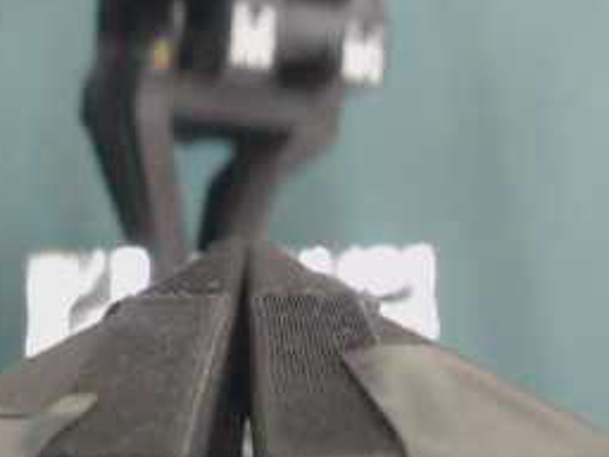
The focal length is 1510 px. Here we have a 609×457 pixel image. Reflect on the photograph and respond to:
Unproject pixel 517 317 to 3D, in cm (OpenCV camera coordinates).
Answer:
(6.7, 2.8, 47.5)

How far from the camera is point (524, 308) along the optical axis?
47.8 cm

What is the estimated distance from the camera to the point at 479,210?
0.511 metres

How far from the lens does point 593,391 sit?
45.4cm

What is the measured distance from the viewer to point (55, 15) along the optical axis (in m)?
0.587

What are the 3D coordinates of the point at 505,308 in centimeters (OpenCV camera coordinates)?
(6.3, 2.5, 47.8)

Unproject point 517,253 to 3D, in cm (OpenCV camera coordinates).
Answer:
(7.0, 0.8, 49.6)

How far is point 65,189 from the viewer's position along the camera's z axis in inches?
20.27

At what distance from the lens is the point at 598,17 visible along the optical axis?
23.27 inches

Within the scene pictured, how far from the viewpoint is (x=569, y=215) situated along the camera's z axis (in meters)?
0.510

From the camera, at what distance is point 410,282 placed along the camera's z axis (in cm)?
48.6

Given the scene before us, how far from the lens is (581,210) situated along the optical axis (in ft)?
1.679
